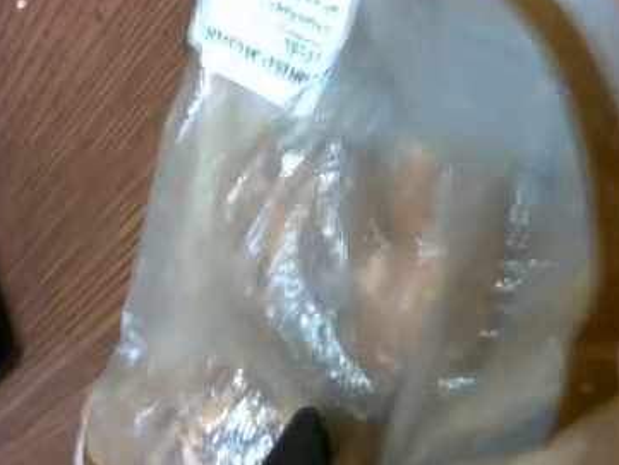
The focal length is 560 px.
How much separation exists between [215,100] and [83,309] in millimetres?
94

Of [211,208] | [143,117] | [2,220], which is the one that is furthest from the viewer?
[2,220]

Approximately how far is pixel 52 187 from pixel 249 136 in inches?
3.84

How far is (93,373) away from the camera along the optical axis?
203mm

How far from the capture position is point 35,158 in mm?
220

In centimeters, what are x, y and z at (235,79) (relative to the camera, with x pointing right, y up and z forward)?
(-1.9, 4.1, 15.3)

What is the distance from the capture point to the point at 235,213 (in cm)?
15.5

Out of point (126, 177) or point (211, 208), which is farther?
point (126, 177)

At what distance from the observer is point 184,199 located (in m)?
0.17

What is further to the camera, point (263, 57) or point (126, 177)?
point (126, 177)

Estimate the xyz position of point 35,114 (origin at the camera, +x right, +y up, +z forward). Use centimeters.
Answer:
(-9.9, 4.3, 21.8)

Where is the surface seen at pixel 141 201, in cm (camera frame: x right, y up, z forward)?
(-5.1, 1.0, 18.3)

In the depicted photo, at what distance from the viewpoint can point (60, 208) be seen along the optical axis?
0.21 metres

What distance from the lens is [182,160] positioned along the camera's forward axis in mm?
170

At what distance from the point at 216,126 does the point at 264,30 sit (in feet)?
0.10

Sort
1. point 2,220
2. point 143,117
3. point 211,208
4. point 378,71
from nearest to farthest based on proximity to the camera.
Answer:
1. point 378,71
2. point 211,208
3. point 143,117
4. point 2,220

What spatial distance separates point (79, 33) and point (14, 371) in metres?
0.13

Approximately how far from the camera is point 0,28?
23.1 cm

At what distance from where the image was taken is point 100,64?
193 millimetres

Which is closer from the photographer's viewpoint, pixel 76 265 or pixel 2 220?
pixel 76 265

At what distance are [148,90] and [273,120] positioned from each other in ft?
0.17

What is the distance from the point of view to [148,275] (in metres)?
0.18
